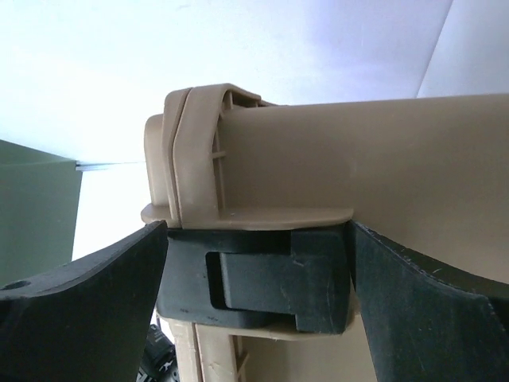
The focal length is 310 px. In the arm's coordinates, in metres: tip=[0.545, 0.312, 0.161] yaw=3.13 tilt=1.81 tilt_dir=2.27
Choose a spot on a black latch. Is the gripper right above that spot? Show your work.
Black latch: at (263, 290)
Going straight down, the gripper lands at: (306, 231)
Error right in the picture ≈ -0.003 m
Error up in the picture ≈ 0.028 m (measured parallel to the ground, though from here the point appears below the landing spot)
Picture right, in the arm's axes = (cos(yaw), sin(yaw)) = (cos(3.13), sin(3.13)) = (-1.000, 0.012)
Picture up, in the arm's axes = (-sin(yaw), cos(yaw)) = (-0.012, -1.000)
Move = error right × picture right + error up × picture up = -0.003 × (-1.000, 0.012) + 0.028 × (-0.012, -1.000) = (0.003, -0.028) m
New position = tip + move = (0.545, 0.312) + (0.003, -0.028) = (0.548, 0.284) m
Length of the move = √(0.003² + (-0.028)²) = 0.028 m
Lined up (within 0.02 m)? 0.028 ≥ 0.02, so no
